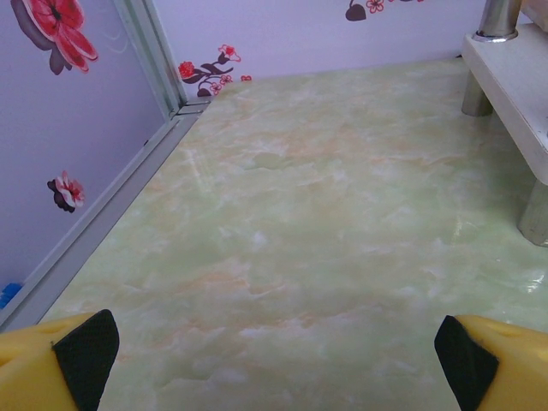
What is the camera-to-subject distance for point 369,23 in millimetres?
407

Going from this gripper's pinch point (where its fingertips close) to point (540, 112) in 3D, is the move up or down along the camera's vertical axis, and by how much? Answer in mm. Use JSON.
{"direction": "up", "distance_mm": 78}

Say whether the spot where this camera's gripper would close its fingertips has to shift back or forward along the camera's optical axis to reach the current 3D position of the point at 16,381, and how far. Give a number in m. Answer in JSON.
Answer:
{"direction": "back", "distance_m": 0.035}

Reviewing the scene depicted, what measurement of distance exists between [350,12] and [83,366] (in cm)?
44.6

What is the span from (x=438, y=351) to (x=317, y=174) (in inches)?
7.85

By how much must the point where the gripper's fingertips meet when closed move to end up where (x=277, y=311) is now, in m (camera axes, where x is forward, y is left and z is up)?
(0.095, -0.001, -0.030)

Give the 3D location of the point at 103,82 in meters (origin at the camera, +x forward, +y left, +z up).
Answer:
(0.405, 0.208, 0.149)

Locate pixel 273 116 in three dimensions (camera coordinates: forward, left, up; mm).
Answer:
(382, 1, 101)

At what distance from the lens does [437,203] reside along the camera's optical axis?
0.230 m

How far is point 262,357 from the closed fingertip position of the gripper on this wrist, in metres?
0.090

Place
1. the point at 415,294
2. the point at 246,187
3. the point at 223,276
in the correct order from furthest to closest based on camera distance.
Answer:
the point at 246,187 → the point at 223,276 → the point at 415,294

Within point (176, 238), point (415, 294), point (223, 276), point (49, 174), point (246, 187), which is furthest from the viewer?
point (49, 174)

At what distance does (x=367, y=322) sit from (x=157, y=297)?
0.424ft

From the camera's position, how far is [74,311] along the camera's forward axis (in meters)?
0.218

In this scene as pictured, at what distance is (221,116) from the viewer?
0.407 m

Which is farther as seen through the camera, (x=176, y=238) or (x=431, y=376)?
(x=176, y=238)

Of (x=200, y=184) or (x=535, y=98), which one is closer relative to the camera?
(x=535, y=98)

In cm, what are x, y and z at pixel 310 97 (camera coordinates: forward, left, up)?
(40.2, -4.3, 12.9)

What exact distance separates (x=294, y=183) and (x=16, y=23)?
0.979 ft

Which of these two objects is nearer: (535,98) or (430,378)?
(430,378)

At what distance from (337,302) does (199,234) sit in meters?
0.117

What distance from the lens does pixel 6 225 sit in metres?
0.302

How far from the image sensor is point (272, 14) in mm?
426

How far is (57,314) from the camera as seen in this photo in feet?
0.715

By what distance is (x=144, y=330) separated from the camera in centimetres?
19.7

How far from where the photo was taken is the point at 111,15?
41.6 cm

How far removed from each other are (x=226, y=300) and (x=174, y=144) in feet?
0.875
